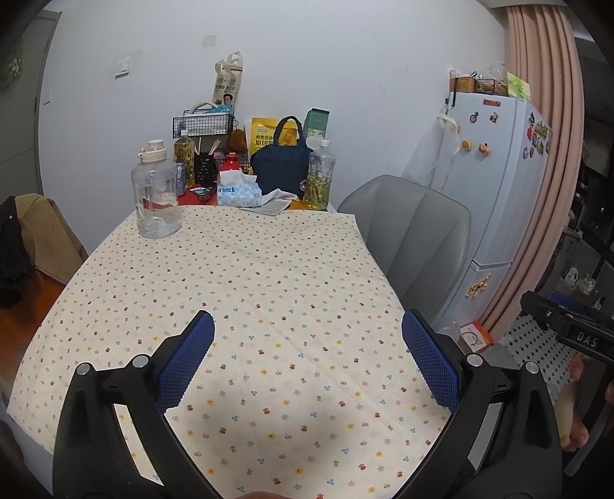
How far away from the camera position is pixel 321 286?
1.418ft

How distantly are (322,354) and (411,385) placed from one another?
136mm

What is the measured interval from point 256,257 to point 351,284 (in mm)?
198

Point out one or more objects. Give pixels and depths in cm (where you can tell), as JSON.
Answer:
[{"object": "big clear jug", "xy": [155, 191]}, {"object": "navy bag", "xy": [282, 164], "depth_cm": 77.0}, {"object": "tissue box", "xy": [238, 194], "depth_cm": 67.9}, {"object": "flowered tablecloth", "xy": [245, 291], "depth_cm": 38.9}, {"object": "crumpled white tissue", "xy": [282, 194], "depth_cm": 79.9}]

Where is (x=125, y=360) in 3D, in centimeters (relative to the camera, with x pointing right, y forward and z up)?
(-24.3, 21.8, -15.3)

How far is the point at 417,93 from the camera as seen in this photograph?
99.0 cm

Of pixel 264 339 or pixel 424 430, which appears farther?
pixel 264 339

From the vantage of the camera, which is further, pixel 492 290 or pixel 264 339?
pixel 492 290

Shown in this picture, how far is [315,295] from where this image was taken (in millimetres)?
406

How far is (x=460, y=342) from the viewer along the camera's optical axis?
3.715 ft

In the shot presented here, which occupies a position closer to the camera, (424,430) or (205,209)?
(424,430)

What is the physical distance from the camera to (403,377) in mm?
273

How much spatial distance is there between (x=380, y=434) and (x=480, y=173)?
3.858 feet

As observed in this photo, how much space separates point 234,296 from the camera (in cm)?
37.3

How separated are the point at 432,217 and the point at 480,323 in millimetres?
1168

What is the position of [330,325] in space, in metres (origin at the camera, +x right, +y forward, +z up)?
(0.037, 0.351, -0.123)

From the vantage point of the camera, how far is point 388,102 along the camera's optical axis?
39.87 inches

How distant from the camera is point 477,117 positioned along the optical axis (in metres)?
0.826
